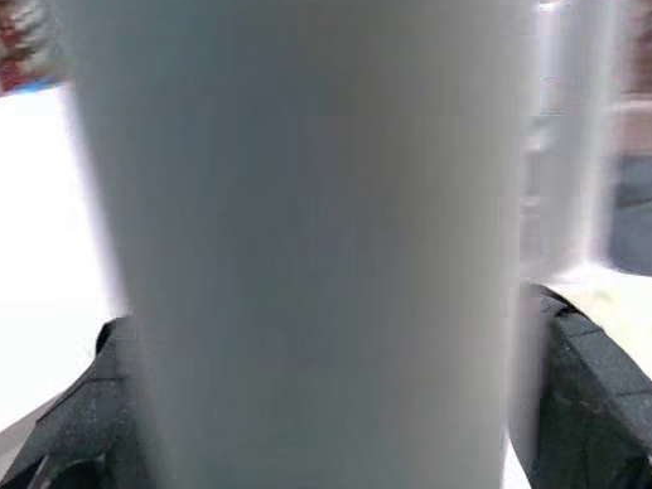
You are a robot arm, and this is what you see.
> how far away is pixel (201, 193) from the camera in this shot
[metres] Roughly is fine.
0.05 metres
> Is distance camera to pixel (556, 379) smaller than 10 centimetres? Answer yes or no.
Yes
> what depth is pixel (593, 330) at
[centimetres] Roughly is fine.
8 centimetres
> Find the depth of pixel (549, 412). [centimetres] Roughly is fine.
7 centimetres
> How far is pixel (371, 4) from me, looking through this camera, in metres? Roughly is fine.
0.04 metres
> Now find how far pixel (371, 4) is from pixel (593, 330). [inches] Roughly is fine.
2 inches
